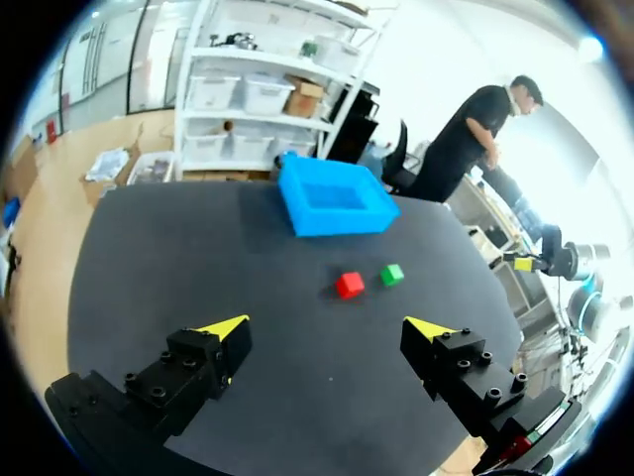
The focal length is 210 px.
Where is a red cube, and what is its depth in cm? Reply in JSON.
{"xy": [349, 285], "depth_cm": 31.8}
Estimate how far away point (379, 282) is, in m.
0.385
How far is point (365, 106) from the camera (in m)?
1.535
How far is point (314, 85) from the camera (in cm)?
106.8
